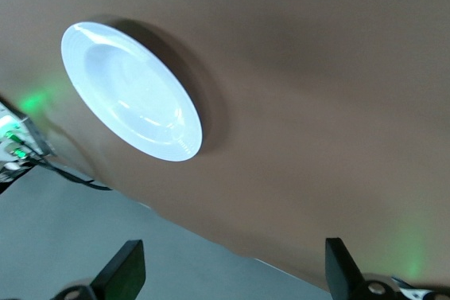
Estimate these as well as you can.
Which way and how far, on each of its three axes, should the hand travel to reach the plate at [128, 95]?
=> left: 7 inches / up: 3 inches / forward: 12 inches
